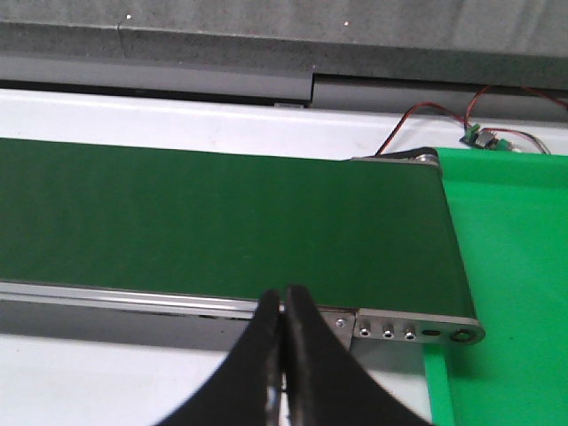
> camera distance: pixel column 542, row 220 less than pixel column 22, row 198?
no
> What's the distance from my viewpoint to pixel column 29, row 217? A rough figure will do. Spell it out.
three hundred thirty-one millimetres
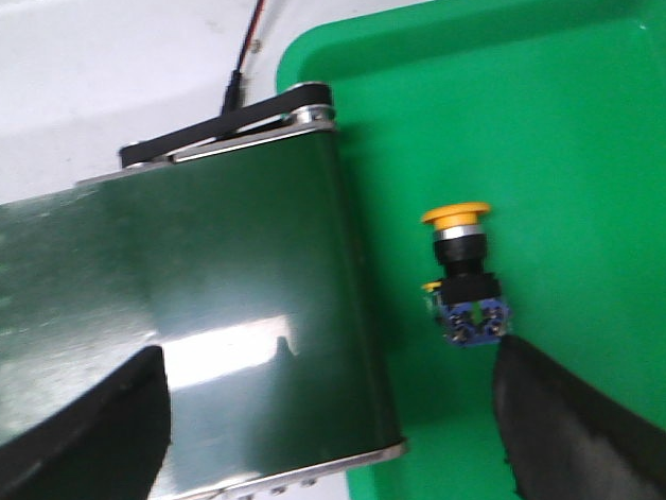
> camera distance: pixel column 176, row 148 less than pixel column 258, row 41?
yes
> What's the distance from my viewpoint to pixel column 339, row 309? A rough figure will do. Spell it out.
two hundred forty-two millimetres
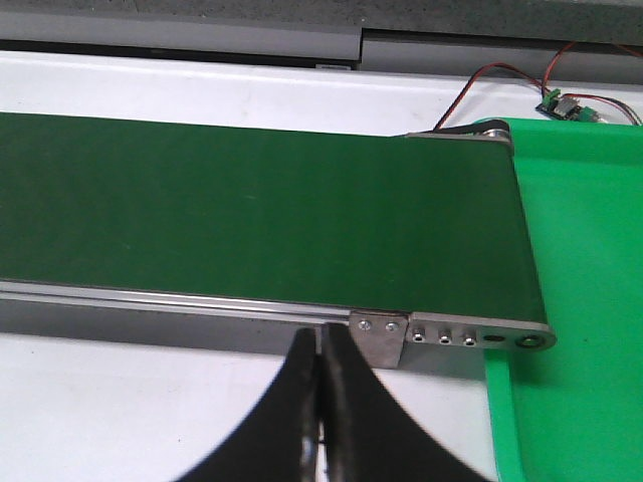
> What's the distance from my viewpoint to pixel column 514, row 320? A rough figure will do. Spell it out.
two hundred seventy-five millimetres
